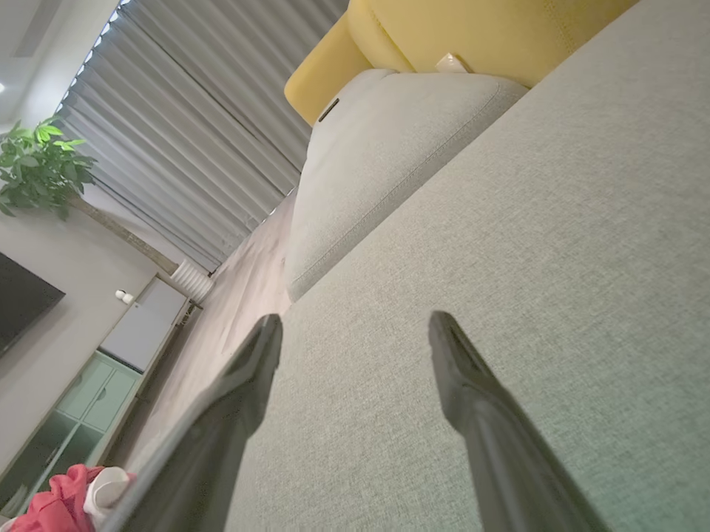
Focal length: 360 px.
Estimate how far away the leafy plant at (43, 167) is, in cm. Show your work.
Actual size ≈ 80.4 cm
Edges: (3, 213), (68, 139)
Size in the image = √((68 - 3)² + (213 - 139)²) = 98 px
Depth = focal length × actual size / size in the image = 360 × 80.4 / 98 = 295.3 cm
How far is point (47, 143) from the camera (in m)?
2.865
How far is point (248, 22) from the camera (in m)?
3.098
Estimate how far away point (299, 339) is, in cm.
37.9
